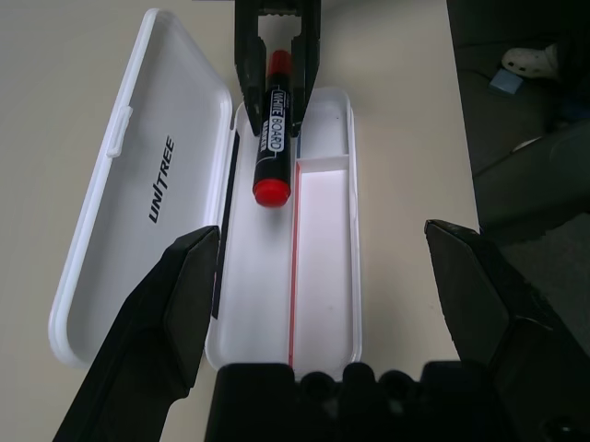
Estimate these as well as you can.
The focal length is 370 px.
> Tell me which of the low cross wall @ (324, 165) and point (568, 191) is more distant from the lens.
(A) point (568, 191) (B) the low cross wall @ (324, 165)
(A) point (568, 191)
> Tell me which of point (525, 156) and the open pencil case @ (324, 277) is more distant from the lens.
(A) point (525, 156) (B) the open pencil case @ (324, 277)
(A) point (525, 156)
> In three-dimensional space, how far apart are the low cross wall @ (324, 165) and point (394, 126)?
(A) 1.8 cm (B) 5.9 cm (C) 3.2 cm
(B) 5.9 cm
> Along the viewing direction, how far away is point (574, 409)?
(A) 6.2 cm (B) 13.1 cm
(A) 6.2 cm
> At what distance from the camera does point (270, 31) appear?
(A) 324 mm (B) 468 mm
(A) 324 mm
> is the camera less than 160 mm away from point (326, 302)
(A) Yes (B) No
(B) No
